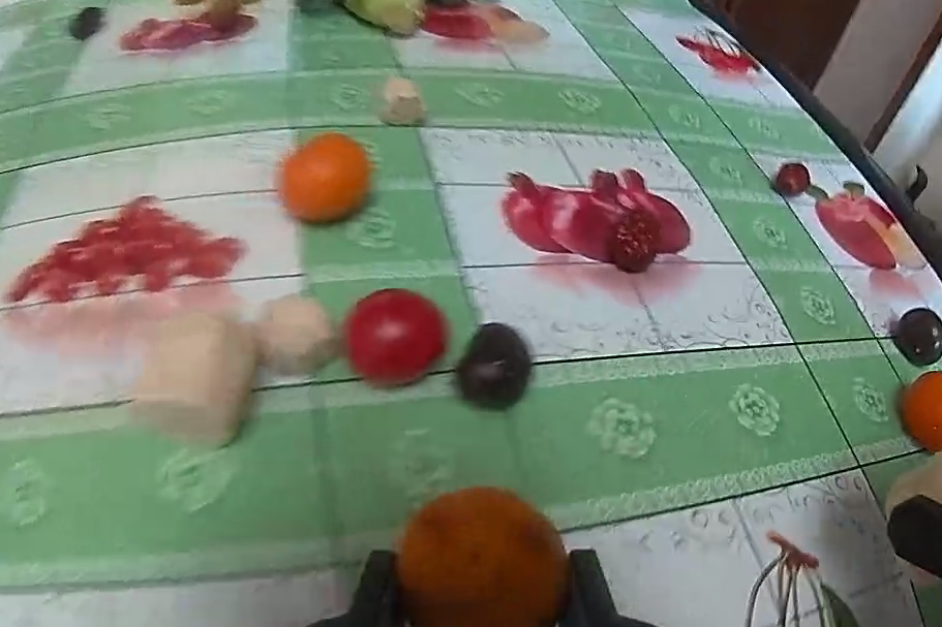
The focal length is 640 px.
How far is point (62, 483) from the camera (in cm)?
16.1
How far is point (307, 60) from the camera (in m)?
0.304
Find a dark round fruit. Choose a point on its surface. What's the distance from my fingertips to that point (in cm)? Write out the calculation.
Where the fingertips would meet: at (476, 570), depth ≈ 13.1 cm
Dark round fruit: at (490, 376), depth ≈ 19.0 cm
Ahead = object depth − fingertip depth = 19.0 − 13.1 = 5.9 cm
Right of the fingertips ≈ 0.4 cm
Down from the fingertips ≈ -4.3 cm
Straight-line distance = √(ahead² + right² + down²) = √(5.9² + 0.4² + (-4.3)²) = 7.3 cm
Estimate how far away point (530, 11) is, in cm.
39.1
